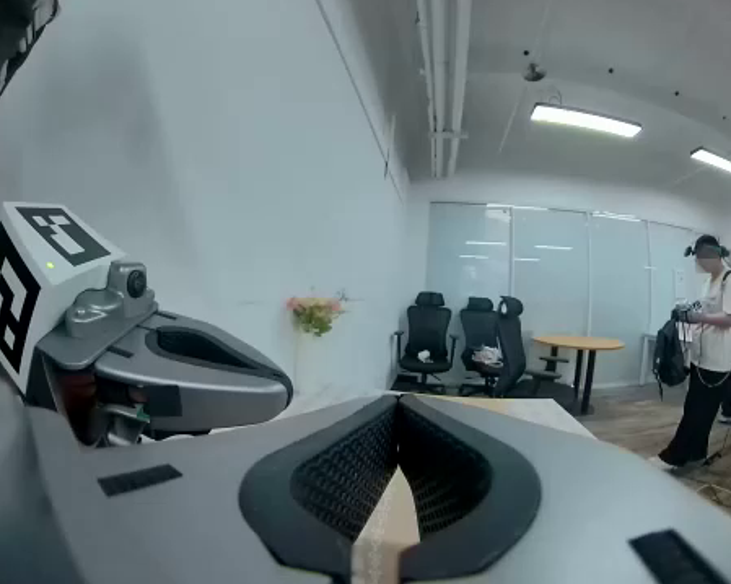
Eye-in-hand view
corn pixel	Not in view
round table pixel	x=582, y=342
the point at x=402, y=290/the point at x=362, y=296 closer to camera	The point at x=362, y=296
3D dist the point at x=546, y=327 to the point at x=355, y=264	2.39 m
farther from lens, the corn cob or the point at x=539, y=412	Not visible
